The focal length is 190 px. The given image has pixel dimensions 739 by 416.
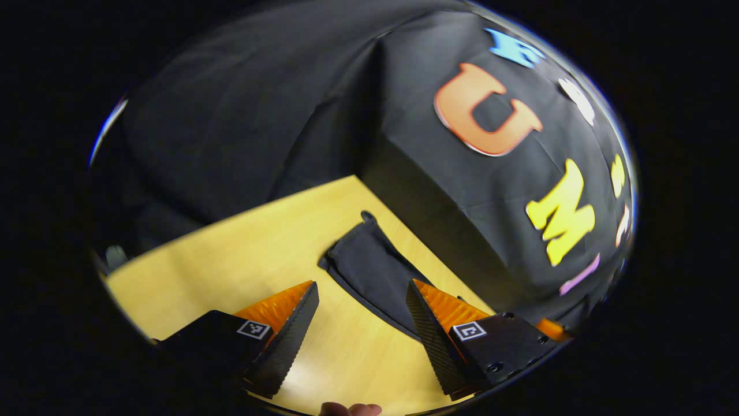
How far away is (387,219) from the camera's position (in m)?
0.549

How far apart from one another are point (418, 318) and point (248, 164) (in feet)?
2.013

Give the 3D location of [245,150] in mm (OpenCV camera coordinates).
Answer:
(-369, -210, 435)

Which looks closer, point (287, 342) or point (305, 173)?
point (287, 342)

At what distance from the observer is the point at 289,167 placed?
60.5 cm

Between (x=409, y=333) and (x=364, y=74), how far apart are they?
28.97 inches

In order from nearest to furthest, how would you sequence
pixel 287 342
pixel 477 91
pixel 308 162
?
1. pixel 287 342
2. pixel 477 91
3. pixel 308 162

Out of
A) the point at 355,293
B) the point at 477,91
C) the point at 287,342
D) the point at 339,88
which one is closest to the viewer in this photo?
the point at 287,342

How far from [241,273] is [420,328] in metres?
0.210

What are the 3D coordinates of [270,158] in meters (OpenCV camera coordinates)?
(-0.319, -0.200, 0.517)

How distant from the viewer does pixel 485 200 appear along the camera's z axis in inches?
17.50

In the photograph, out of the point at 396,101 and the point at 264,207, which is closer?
the point at 264,207

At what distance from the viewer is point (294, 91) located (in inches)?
14.89

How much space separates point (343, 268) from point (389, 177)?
34.7cm

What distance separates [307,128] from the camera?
0.523 meters

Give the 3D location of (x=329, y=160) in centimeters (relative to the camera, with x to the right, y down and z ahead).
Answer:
(-13.3, -19.7, 59.4)

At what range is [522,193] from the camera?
0.396 m

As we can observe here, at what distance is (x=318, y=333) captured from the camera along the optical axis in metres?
0.185

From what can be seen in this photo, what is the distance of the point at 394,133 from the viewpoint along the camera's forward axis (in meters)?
0.461

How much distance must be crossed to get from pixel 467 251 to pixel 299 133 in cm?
69.3

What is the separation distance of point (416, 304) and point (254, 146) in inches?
22.99

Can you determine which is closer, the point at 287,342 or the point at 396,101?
the point at 287,342

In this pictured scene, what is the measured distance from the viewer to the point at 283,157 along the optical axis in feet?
1.800
